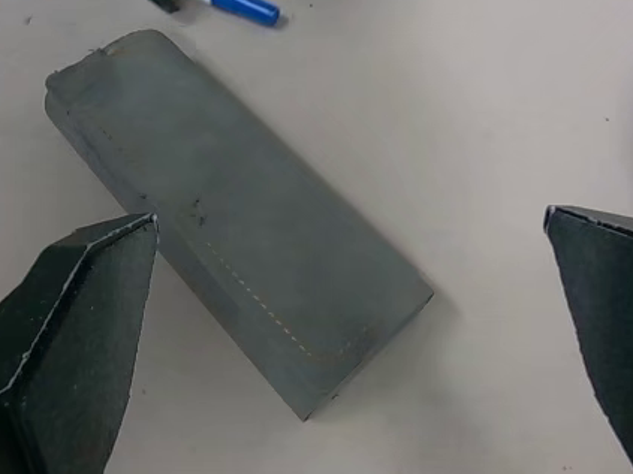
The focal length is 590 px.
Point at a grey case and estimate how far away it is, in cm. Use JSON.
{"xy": [294, 272], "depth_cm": 18.3}
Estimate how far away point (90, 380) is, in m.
0.074
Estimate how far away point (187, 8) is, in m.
0.259
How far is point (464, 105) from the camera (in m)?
0.241
